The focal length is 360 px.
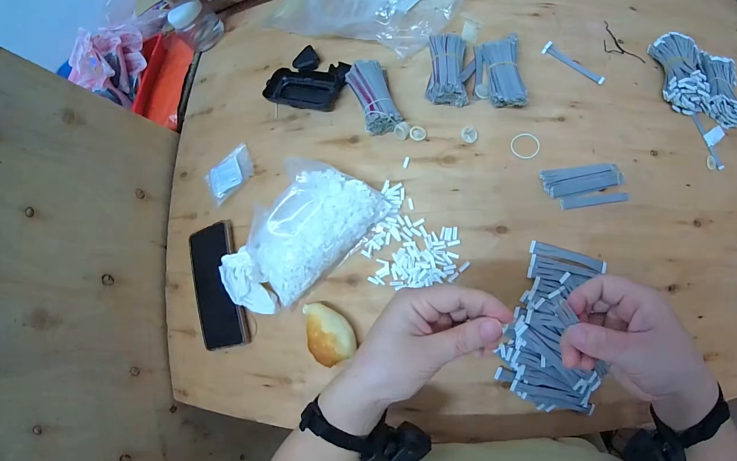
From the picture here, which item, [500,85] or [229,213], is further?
[229,213]

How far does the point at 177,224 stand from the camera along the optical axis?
0.500m

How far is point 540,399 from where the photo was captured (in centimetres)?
30.9

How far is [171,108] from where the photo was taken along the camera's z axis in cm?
53.7

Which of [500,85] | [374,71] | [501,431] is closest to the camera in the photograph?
[501,431]

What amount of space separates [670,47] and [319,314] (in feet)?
1.833

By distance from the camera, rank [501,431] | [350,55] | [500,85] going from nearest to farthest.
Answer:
[501,431]
[500,85]
[350,55]

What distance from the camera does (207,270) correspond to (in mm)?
446

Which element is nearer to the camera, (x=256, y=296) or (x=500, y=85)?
(x=500, y=85)

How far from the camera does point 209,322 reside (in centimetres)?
43.1

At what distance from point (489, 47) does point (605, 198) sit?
0.738 ft

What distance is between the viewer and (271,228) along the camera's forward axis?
365 millimetres

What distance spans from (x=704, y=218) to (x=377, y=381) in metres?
0.418

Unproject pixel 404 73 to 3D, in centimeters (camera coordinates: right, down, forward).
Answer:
(4.1, -20.4, 42.7)

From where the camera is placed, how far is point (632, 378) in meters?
0.167

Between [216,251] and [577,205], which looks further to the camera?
[216,251]

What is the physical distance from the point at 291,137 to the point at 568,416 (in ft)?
1.574

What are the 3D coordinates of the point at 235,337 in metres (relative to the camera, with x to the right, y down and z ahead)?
(-0.170, 0.130, 0.410)

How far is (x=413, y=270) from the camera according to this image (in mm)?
376

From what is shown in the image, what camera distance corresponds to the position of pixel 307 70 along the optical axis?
0.460 metres

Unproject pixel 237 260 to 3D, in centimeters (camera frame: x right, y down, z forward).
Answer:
(-16.1, 3.5, 41.3)

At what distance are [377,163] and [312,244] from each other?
0.121 m

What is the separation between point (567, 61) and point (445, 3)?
0.185 meters
